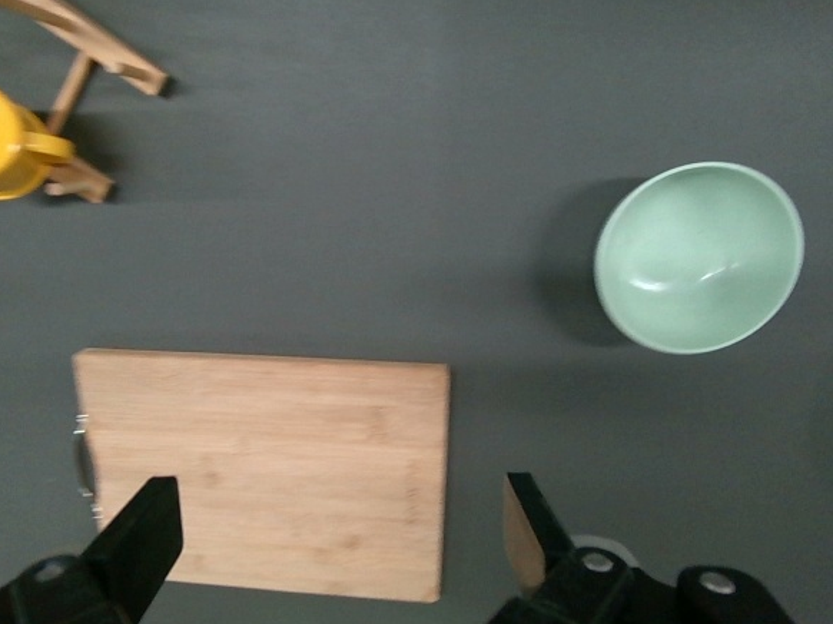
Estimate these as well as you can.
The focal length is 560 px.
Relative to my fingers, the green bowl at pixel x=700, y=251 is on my right.
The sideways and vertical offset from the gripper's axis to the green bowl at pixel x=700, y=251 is 25 cm right and 8 cm up.
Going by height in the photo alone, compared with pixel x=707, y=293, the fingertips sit lower.
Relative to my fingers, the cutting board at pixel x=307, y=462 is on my left.
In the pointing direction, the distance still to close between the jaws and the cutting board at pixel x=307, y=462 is 32 cm.
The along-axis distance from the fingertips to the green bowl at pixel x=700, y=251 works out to 26 cm.
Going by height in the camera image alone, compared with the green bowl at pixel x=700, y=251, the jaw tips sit lower.
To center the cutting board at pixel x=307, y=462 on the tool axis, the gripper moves 5 cm left and 11 cm down.
